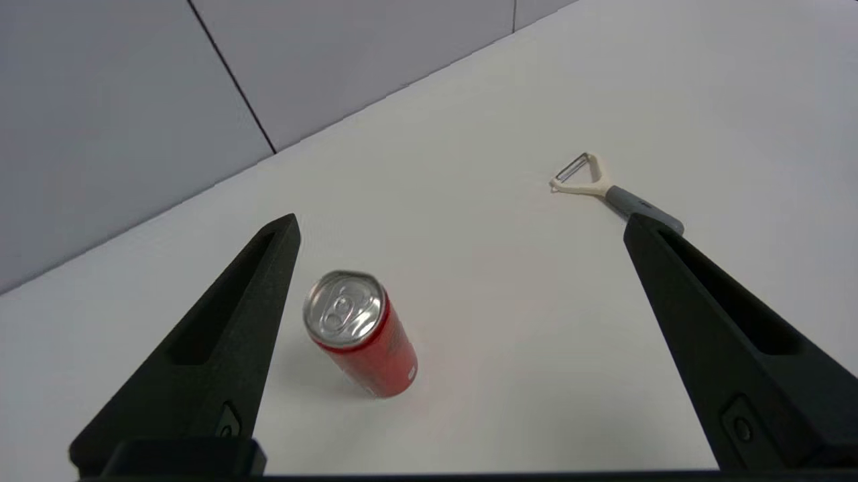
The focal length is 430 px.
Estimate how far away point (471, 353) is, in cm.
40.0
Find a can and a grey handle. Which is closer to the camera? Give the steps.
Can: at (352, 323), depth ~ 27.6 cm
Grey handle: at (627, 203), depth ~ 45.2 cm
Compare the depths: 27.6 < 45.2
Closer to the camera: can
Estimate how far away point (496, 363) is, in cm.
39.1
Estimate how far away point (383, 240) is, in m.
0.483
